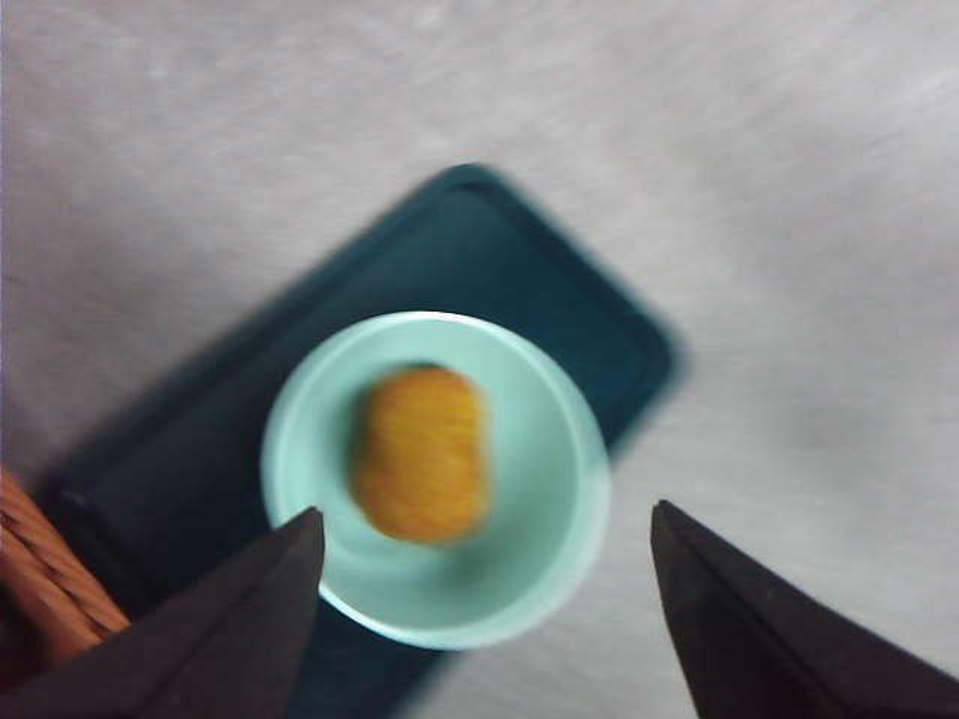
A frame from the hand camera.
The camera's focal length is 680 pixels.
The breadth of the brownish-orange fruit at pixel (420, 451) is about 2.2 inches.
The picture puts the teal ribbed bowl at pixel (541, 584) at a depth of 10.1 inches.
